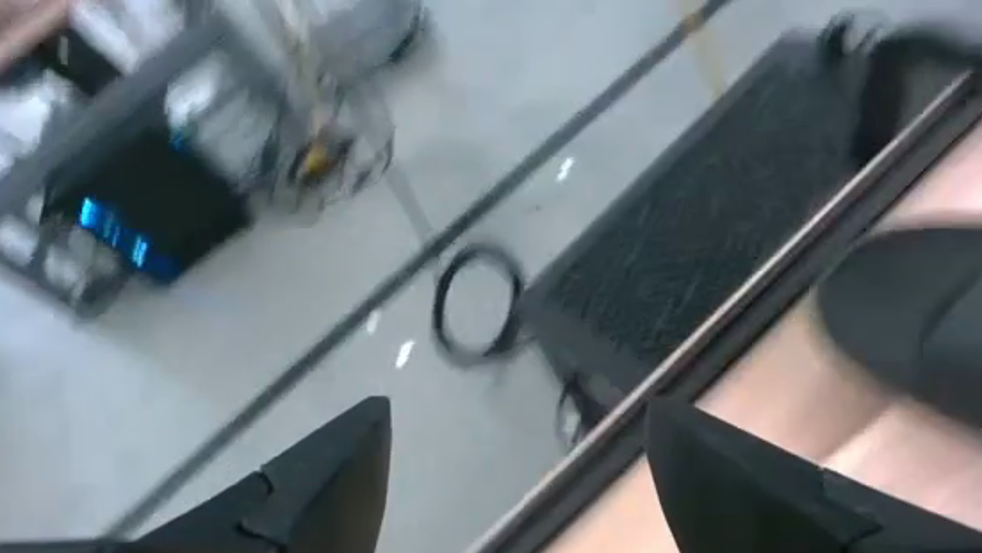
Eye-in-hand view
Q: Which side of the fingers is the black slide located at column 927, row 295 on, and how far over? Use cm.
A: Relative to the jaws, the side-to-side position of the black slide located at column 927, row 295 is 18.1 centimetres to the right.
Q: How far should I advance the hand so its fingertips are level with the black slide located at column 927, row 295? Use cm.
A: The remaining forward travel before the fingers are even with the black slide located at column 927, row 295 is 13.4 centimetres.
